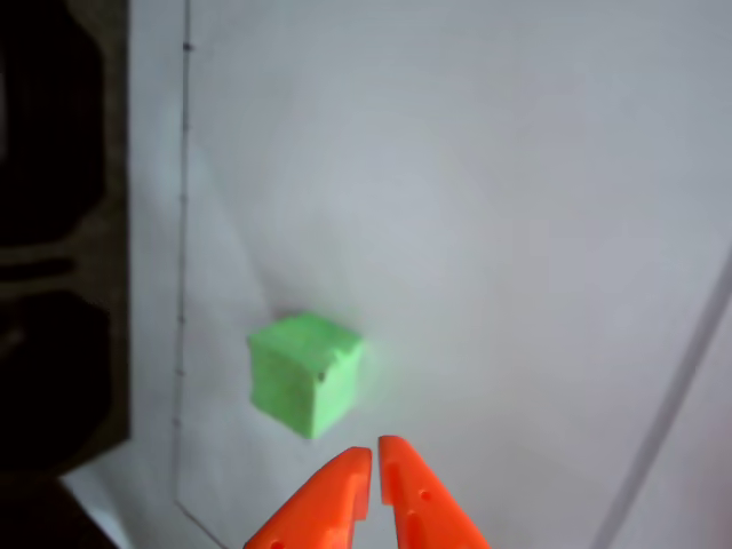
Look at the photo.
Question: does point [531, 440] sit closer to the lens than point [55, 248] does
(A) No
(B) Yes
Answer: B

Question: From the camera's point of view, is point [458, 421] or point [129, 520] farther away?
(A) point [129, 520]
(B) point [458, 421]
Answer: A

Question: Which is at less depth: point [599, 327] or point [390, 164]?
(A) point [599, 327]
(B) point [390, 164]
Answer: A

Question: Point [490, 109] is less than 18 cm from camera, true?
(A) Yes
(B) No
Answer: A

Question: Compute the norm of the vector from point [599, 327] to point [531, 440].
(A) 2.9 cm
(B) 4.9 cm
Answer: B

